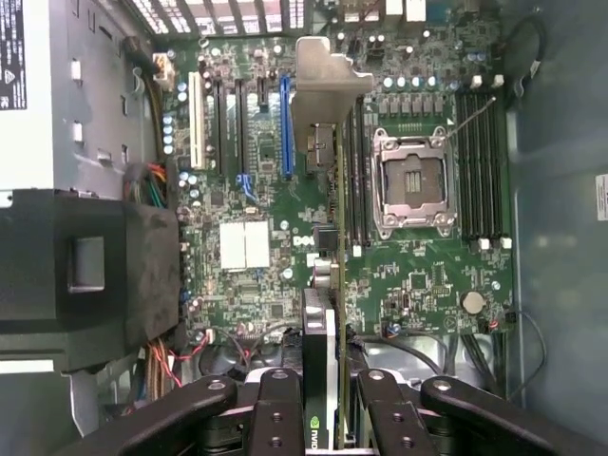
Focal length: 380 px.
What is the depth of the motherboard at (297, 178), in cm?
35.2
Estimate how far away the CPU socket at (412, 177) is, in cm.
35.0
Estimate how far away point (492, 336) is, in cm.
36.2
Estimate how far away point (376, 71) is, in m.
0.350
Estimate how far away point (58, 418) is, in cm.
21.6
